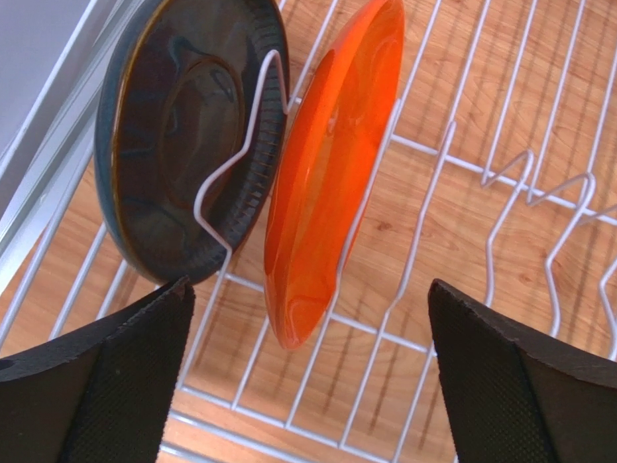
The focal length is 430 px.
Operator: Given pixel [383, 182] and the dark teal-grey plate at [180, 133], return the one farther from the camera. Use a full sentence.
Robot: Between pixel [383, 182] and the dark teal-grey plate at [180, 133], the object deeper in the scene is pixel [383, 182].
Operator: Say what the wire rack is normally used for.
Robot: Holding dishes upright to dry
Operator: How far back from the lens is pixel [97, 274]? Use a full sentence.
Robot: The camera sees pixel [97, 274] at a depth of 24.6 centimeters.
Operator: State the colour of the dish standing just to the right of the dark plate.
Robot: The dish is bright orange.
Operator: So how far away from us is pixel [512, 149] in this picture? Use a full sentence.
Robot: The distance from the camera to pixel [512, 149] is 28.6 centimeters.
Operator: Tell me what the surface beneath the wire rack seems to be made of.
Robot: Wood, or a wood-look material
